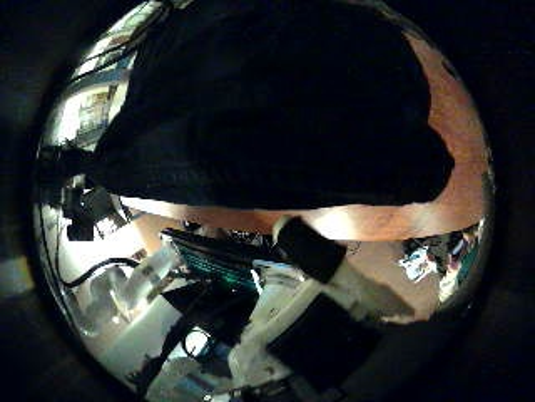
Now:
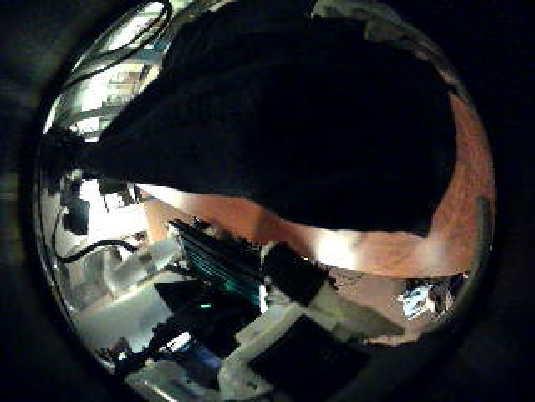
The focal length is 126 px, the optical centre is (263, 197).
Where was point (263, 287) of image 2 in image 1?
[255, 271]
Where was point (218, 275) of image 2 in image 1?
[217, 271]
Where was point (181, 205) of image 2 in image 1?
[171, 212]
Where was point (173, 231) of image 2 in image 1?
[167, 240]
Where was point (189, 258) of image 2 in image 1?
[188, 262]
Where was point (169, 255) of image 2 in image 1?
[169, 262]
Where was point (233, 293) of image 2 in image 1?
[233, 284]
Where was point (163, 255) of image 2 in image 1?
[163, 264]
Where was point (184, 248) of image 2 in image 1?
[181, 253]
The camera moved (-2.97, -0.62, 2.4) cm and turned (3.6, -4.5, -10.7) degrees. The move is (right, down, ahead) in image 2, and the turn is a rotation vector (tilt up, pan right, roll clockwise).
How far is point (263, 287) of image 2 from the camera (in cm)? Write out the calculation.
Same point in image 1: (255, 271)
Lens distortion: too large to triangulate
Depth by eye ≈ 22.9 cm
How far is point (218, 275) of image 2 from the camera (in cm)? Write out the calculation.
Same point in image 1: (217, 271)
Lens distortion: too large to triangulate
Depth by eye ≈ 32.7 cm
